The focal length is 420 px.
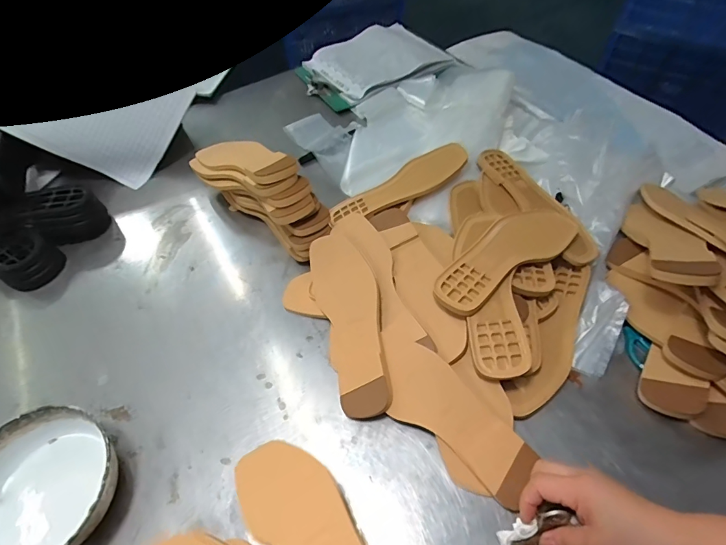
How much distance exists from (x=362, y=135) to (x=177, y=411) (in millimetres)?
539

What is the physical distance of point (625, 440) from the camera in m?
0.46

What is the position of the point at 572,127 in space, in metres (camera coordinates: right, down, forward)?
(0.319, -0.220, 0.631)

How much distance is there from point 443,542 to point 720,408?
1.100 ft

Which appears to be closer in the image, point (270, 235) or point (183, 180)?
point (270, 235)

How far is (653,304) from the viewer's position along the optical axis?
52.7 centimetres

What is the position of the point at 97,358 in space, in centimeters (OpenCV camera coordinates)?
(-34.6, 11.2, 54.1)

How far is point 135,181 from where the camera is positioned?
0.73m

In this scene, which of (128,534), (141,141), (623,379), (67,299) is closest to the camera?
(128,534)

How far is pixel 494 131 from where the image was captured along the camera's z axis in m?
0.70

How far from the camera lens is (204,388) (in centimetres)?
51.2

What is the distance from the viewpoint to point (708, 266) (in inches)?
17.14

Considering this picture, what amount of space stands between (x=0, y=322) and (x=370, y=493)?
0.55m

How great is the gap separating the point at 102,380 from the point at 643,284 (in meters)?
0.70

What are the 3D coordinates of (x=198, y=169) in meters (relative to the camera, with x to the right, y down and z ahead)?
(-0.261, -0.164, 0.660)

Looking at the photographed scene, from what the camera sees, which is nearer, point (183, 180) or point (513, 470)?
point (513, 470)

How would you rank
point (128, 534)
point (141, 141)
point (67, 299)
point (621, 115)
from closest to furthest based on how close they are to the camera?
1. point (128, 534)
2. point (67, 299)
3. point (141, 141)
4. point (621, 115)

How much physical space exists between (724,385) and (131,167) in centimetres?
89.3

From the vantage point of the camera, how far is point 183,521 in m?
0.43

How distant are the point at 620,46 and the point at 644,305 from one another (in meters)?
1.11

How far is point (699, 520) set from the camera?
0.32 m

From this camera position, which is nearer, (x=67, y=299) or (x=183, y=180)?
(x=67, y=299)

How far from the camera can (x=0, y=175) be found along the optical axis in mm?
597
